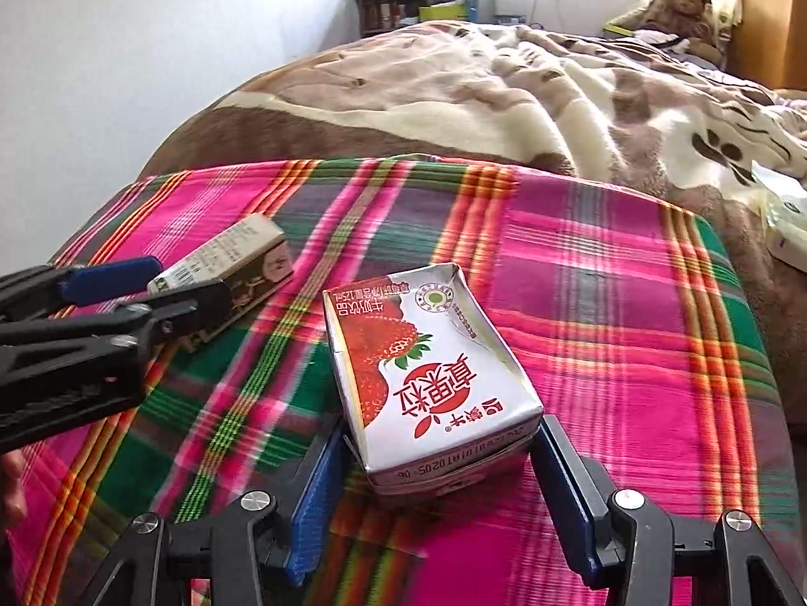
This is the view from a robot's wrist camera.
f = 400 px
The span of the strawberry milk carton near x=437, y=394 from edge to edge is 5 centimetres.
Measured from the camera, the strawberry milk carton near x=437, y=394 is 10 centimetres away.
